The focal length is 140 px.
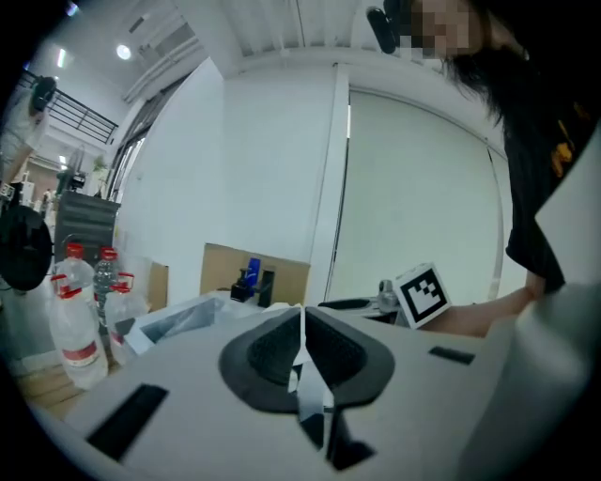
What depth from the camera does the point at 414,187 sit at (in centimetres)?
77.0

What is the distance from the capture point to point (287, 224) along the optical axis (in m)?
0.693

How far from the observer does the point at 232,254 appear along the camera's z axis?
69.0 cm

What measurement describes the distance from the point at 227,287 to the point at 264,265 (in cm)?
24.1

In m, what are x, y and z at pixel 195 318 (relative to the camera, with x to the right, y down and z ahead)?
(-0.384, 0.287, 0.406)

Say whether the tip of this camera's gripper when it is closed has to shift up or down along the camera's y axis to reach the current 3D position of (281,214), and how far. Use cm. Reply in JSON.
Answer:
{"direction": "up", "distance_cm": 17.8}

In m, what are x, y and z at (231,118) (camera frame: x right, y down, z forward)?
(-0.528, -0.913, 0.814)

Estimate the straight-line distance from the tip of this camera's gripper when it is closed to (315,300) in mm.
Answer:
563

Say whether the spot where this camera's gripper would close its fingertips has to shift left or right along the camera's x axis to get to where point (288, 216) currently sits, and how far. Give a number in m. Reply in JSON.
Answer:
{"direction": "left", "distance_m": 0.070}

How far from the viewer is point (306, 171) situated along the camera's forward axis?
2.318ft

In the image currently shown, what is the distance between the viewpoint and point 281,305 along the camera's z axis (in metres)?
0.498

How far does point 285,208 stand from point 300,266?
0.978ft

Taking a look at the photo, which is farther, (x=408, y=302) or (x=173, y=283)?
(x=173, y=283)

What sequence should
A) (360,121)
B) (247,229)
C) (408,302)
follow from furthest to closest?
(360,121)
(247,229)
(408,302)

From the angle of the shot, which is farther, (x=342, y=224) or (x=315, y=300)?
(x=342, y=224)

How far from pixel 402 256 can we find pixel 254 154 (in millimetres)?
1083

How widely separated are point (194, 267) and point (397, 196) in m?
1.338

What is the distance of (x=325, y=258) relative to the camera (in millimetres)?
636

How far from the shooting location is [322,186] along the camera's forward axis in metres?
0.671

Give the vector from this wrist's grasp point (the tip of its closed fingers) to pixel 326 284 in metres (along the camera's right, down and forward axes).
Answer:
(0.106, 0.151, 0.513)

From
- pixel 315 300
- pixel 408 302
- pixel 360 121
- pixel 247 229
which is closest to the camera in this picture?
pixel 408 302

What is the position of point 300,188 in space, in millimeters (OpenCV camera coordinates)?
(-7, -262, 703)

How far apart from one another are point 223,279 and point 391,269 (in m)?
0.954

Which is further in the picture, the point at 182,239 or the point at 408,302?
the point at 182,239

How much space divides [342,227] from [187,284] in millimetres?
1028

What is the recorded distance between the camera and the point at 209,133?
830 mm

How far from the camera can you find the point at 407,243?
754mm
